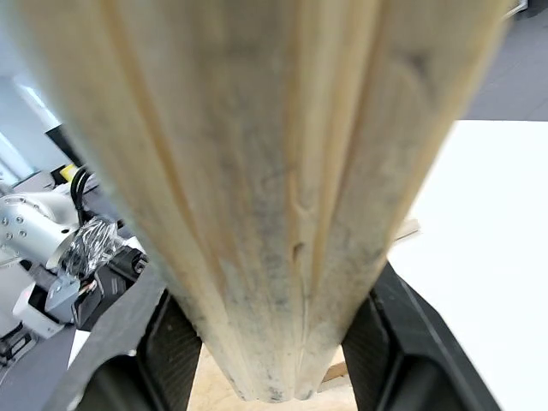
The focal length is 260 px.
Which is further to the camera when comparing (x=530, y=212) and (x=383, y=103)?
(x=530, y=212)

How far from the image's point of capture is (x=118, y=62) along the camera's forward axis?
0.034m

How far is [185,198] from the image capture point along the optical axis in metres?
0.046

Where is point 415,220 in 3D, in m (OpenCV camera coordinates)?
(0.167, -0.001, 0.304)

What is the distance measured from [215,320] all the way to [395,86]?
0.061 m

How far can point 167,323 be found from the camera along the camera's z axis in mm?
59

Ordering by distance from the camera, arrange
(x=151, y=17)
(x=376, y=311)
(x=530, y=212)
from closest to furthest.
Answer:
(x=151, y=17) → (x=376, y=311) → (x=530, y=212)

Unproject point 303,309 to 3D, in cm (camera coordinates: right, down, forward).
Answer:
(0.7, 2.1, 6.0)

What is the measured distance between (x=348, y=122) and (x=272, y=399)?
11.1 cm

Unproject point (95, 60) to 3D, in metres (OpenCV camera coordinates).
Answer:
(-0.023, -0.021, 0.034)

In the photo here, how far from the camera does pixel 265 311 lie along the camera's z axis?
0.061 metres

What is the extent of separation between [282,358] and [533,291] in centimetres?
23.3

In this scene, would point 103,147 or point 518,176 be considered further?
point 518,176

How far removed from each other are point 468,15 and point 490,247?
10.94 inches

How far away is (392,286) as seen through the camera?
0.202ft

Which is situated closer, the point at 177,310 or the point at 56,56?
the point at 56,56

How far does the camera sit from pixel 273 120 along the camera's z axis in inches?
1.50

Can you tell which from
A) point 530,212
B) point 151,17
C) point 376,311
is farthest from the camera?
point 530,212

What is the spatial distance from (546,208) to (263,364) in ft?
1.035

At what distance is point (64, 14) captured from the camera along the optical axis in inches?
1.24

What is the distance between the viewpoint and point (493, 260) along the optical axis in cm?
23.1

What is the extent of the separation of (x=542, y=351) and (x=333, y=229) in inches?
8.76

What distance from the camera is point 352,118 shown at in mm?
39
